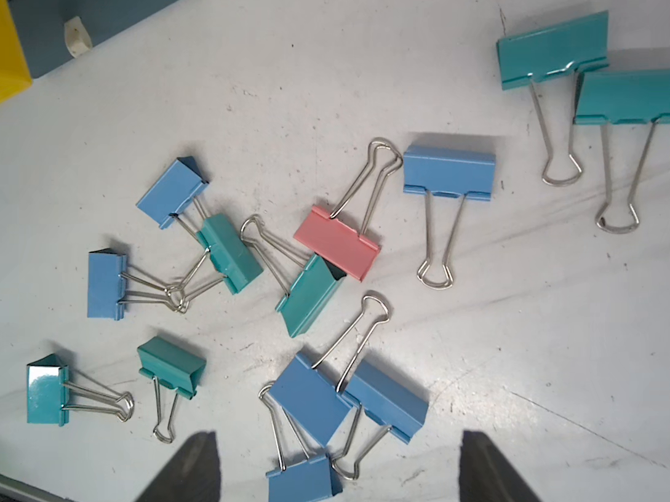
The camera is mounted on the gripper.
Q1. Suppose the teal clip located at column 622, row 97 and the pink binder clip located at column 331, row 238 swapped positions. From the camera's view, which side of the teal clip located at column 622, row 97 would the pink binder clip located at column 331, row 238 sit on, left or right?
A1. right

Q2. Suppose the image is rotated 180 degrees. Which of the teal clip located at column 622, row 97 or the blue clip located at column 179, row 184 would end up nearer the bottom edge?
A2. the teal clip

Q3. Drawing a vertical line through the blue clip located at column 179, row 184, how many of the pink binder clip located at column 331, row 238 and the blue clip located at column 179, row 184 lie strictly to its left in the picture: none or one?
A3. none

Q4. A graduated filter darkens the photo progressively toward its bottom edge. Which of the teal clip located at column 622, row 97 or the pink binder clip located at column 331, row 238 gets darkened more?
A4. the pink binder clip

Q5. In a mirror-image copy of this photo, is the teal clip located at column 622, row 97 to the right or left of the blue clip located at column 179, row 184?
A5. left

